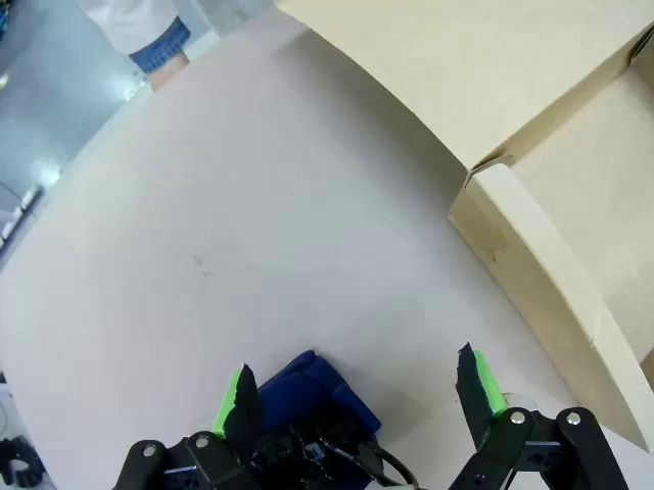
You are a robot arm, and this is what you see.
Q1. distance from camera to the point at x=326, y=379 (centimetres)? A rough figure will do.
A1. It's about 18 centimetres away.

Q2. distance from camera to the point at x=360, y=112 (centimetres)? A rough figure will do.
A2. It's about 26 centimetres away.

Q3. distance from camera to the point at x=365, y=258 (centimetres)? A rough figure will do.
A3. It's about 25 centimetres away.

Q4. distance from camera to the point at x=331, y=285 (centimetres)? A rough figure will do.
A4. It's about 25 centimetres away.

Q5. distance from camera to the point at x=552, y=280 (centimetres)? A rough figure will do.
A5. It's about 15 centimetres away.

Q6. distance from camera to the point at x=293, y=397 (centimetres)? A rough figure will do.
A6. It's about 17 centimetres away.

Q7. How far does the point at x=403, y=267 lie from the point of view of this shot (centimetres)? A rough figure will do.
A7. Around 24 centimetres.

